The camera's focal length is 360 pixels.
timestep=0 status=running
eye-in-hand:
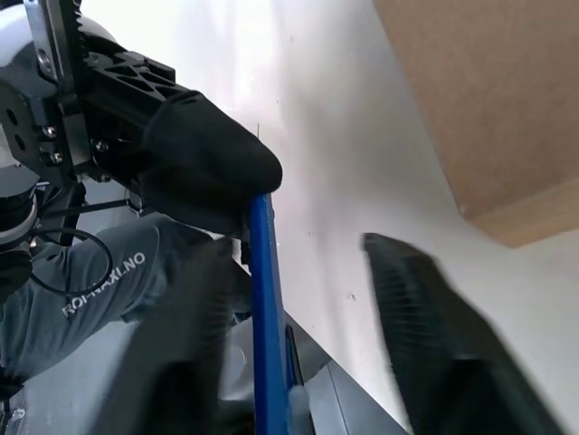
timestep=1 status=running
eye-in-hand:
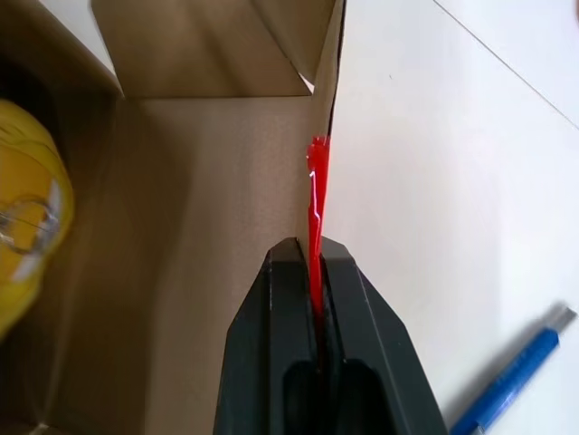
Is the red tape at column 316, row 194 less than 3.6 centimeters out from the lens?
no

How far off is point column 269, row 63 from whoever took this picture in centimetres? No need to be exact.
15 centimeters

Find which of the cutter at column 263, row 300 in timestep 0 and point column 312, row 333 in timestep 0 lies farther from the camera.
point column 312, row 333 in timestep 0

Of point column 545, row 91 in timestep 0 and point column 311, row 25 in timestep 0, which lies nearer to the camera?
point column 545, row 91 in timestep 0

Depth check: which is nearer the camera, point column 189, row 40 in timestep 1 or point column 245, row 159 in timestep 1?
point column 189, row 40 in timestep 1

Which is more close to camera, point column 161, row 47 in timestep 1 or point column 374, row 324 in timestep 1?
point column 374, row 324 in timestep 1

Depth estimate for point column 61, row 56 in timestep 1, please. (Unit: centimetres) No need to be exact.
15 centimeters

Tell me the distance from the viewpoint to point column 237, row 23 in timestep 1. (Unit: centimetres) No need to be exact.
14 centimeters

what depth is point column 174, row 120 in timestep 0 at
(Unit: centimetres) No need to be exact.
11 centimeters

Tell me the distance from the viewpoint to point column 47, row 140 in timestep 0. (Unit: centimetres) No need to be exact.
13 centimeters

